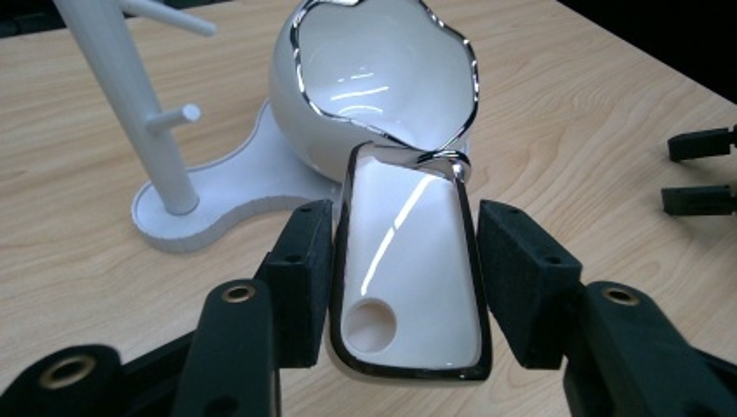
Quick sanity check: the white chrome-rimmed cup at x=409, y=280 more than 60 mm out from the camera? Answer: yes
Which is nearer to us in this shot, pixel x=534, y=289 or pixel x=480, y=141? Answer: Pixel x=534, y=289 is nearer the lens.
Estimate the camera's range to pixel x=327, y=374. In millimetres, please. Answer: Somewhere near 238 mm.
What's the range from the camera to pixel x=348, y=268 in millimetres? Answer: Close to 96 mm.
Pixel x=447, y=278 — depth in millimetres? Answer: Its depth is about 96 mm.
Is pixel x=418, y=367 less than 40 mm away from where the picture was taken? Answer: no
